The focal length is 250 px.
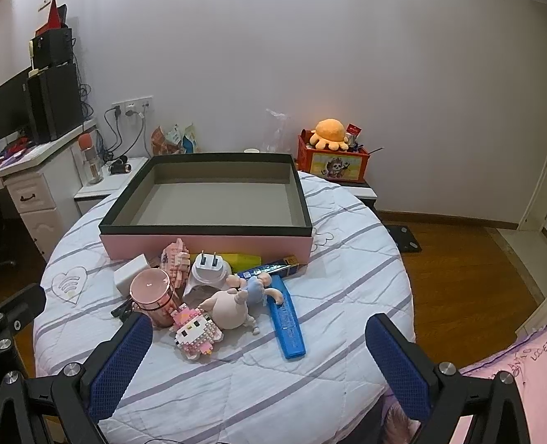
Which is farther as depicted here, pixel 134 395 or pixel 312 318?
pixel 312 318

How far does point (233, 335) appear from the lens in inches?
9.50

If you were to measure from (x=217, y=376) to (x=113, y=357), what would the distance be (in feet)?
0.55

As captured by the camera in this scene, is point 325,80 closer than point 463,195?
Yes

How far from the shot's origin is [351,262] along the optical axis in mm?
339

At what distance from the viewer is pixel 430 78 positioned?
1.12 m

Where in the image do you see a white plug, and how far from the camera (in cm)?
[207, 269], 25.3 cm

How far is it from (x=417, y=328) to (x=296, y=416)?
113.7 cm

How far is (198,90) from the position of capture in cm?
113.0

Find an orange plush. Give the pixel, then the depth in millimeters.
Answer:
(329, 133), 1140 millimeters

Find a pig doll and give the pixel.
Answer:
(231,305)

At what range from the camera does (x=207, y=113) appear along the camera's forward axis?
1206mm

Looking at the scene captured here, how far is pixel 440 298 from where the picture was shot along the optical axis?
1.17 meters

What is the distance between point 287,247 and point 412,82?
4.659 ft

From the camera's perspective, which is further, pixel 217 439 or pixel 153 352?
pixel 153 352

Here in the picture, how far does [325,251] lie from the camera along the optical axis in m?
0.35

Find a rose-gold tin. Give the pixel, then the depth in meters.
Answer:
[152,295], 0.219 meters

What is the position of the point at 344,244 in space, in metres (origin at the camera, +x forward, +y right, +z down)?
(0.368, 0.106, 0.032)

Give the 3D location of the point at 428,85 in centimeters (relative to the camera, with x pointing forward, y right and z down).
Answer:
(114.8, 92.7, -82.8)

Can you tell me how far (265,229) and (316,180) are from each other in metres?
0.26

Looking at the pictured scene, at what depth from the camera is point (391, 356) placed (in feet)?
0.26

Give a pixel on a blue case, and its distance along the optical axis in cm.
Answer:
(286,317), 25.1 cm
